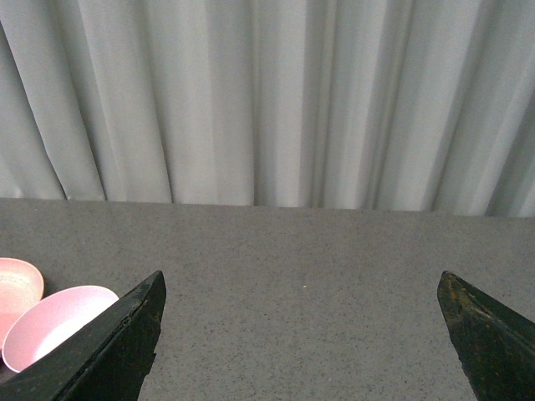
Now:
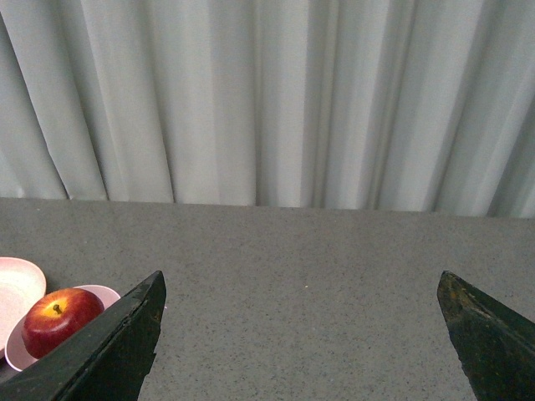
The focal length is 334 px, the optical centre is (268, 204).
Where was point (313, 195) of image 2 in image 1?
[312, 194]
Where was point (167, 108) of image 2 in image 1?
[165, 108]
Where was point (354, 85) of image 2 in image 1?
[352, 85]
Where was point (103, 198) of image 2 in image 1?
[101, 198]
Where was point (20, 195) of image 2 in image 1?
[17, 195]
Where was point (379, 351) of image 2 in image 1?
[378, 350]
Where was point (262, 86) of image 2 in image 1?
[259, 86]
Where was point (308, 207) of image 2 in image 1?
[307, 207]
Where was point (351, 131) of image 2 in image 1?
[349, 131]
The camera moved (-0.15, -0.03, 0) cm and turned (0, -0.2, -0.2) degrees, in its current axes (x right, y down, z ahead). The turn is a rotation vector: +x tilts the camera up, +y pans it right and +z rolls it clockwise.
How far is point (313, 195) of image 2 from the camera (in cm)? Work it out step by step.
Same point in image 1: (312, 194)
Lens distortion: small
With the camera's turn undone = (312, 194) rotated by (0, 0.2, 0.2) degrees = (313, 194)
Parallax in y = 194 - 195 = -1 px, too small to triangulate
Estimated depth ≈ 72.7 cm
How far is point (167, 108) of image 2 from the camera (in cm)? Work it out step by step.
Same point in image 1: (165, 108)
Lens distortion: small
With the camera's turn undone = (165, 108) rotated by (0, 0.2, 0.2) degrees = (167, 108)
Parallax in x = 167 - 167 = 0 px, too small to triangulate
Estimated depth ≈ 61.7 cm
